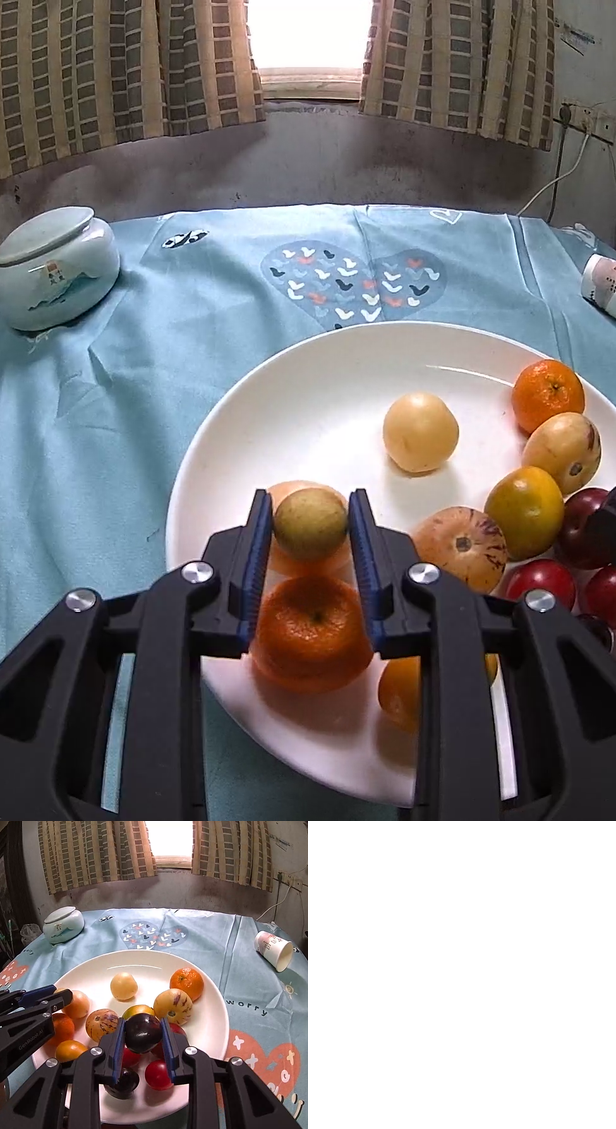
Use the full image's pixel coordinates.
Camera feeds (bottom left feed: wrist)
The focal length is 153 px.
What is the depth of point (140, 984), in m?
0.244
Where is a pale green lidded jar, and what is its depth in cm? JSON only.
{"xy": [63, 924], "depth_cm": 36.7}
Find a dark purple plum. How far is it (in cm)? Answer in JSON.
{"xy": [143, 1035], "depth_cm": 9.8}
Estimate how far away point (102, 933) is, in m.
0.394
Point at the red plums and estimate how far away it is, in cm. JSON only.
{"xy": [158, 1074], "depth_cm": 11.9}
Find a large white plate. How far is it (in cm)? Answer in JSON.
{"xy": [208, 1020], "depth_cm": 17.5}
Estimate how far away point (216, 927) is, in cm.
35.9
